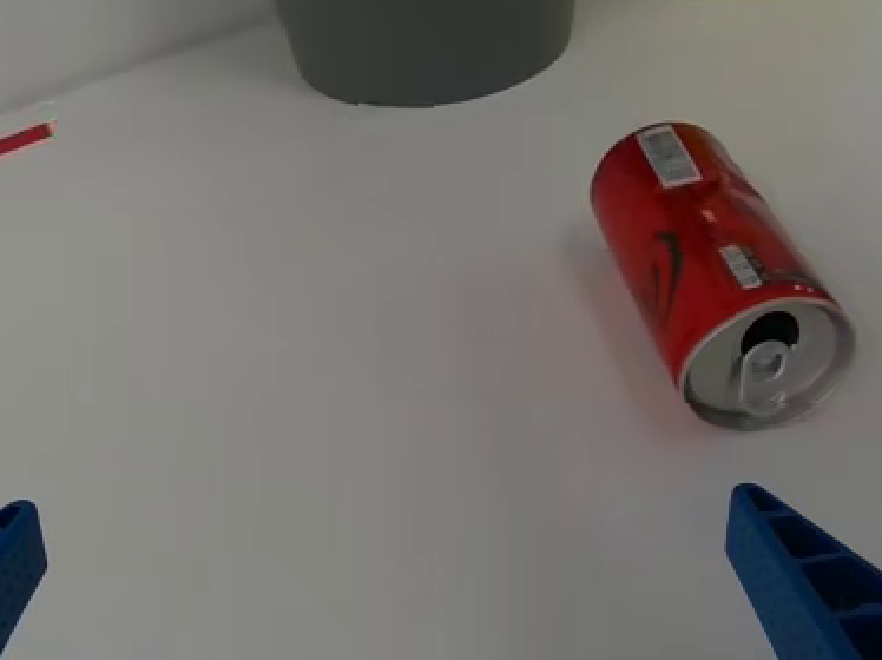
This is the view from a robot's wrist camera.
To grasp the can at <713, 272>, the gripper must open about 2.0 in.
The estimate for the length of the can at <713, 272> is 4.4 in.
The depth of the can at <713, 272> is 10.7 in.
